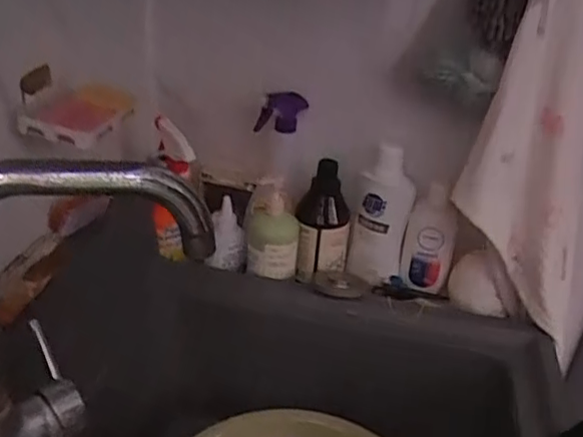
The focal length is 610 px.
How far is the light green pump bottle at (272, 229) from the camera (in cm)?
90.6
